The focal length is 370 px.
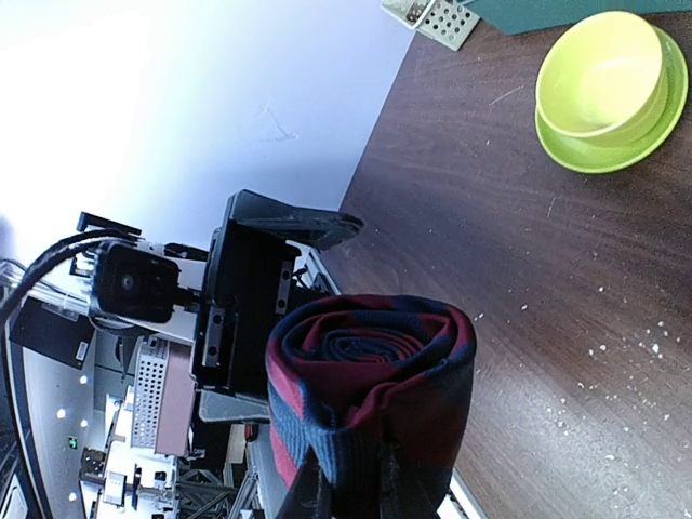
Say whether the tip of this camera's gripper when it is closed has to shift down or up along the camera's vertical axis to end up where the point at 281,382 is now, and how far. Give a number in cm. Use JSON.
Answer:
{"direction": "up", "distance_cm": 2.1}

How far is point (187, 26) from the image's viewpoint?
1.880 ft

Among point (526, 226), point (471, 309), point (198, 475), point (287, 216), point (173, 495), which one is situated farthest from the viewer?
point (198, 475)

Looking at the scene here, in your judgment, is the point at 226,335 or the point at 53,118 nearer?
the point at 226,335

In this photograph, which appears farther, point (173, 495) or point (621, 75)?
point (173, 495)

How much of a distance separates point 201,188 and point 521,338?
2.155 ft

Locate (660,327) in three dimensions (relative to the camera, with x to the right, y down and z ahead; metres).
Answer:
(0.194, 0.044, 0.171)

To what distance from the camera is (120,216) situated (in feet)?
2.17

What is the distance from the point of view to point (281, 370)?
0.09 metres

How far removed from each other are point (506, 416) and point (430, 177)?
313 millimetres

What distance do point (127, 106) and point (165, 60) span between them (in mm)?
120

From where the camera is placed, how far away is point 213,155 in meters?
0.69

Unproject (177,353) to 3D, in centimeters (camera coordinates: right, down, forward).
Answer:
(-41.4, 22.9, 79.0)

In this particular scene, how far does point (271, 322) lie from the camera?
0.747 ft

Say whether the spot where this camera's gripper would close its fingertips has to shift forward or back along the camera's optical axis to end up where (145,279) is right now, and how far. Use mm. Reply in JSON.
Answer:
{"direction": "forward", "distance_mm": 75}

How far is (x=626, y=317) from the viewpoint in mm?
195

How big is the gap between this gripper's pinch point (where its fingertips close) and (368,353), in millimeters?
32

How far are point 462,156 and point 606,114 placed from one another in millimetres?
200

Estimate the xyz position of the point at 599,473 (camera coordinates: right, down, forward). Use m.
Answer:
(0.162, 0.141, 0.172)

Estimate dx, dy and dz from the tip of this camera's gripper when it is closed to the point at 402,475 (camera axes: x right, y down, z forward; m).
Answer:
(0.010, -0.007, -0.021)

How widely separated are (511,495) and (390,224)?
1.283 ft

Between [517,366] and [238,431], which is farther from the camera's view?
[238,431]

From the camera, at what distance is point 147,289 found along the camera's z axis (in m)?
0.17

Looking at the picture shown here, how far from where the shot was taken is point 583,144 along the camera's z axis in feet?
0.80

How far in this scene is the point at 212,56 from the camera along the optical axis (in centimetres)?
61.4

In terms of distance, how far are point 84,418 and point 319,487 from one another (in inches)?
237.14

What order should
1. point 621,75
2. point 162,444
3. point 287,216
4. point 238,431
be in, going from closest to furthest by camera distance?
point 287,216, point 621,75, point 162,444, point 238,431
